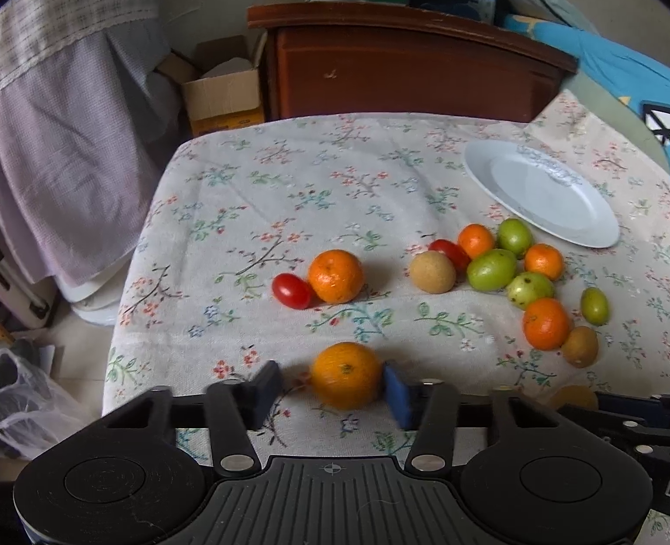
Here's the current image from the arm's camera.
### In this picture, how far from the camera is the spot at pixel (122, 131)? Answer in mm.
approx. 371 mm

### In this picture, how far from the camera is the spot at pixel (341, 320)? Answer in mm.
approx. 193 mm

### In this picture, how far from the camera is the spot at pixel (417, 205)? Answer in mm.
approx. 274 mm

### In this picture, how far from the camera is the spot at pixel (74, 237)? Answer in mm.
approx. 402 mm

